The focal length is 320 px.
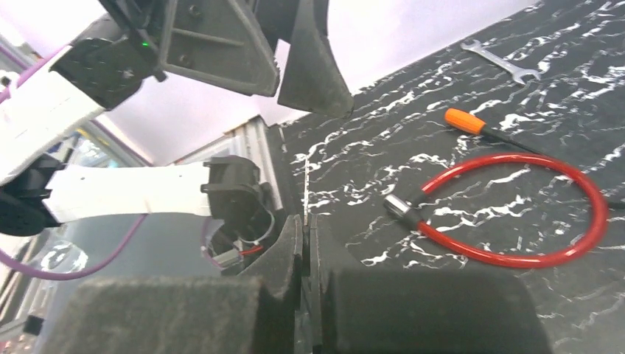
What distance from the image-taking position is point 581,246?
0.342 m

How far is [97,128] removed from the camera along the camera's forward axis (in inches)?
24.90

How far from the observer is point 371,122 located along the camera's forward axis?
60.3 centimetres

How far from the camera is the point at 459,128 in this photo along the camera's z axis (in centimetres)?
51.2

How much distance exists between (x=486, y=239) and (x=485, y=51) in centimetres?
39.8

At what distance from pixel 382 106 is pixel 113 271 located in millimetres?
609

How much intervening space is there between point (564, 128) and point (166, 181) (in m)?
0.553

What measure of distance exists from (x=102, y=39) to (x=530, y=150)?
1.697 feet

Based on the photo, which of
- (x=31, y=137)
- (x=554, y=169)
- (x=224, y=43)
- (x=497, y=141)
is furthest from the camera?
(x=497, y=141)

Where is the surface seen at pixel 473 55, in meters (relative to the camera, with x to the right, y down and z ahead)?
(0.312, -0.242, 0.617)

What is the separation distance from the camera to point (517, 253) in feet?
1.214

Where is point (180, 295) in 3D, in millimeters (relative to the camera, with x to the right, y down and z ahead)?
(-14, 12, 33)

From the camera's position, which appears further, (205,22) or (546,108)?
(546,108)

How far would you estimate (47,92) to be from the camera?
28.9 cm

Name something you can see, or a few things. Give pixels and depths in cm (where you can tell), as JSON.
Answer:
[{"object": "orange-handled screwdriver", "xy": [466, 120], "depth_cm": 49.4}, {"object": "key", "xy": [305, 188]}]

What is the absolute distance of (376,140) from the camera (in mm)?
571

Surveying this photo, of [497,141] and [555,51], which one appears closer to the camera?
[497,141]

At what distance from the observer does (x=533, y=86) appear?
515 millimetres
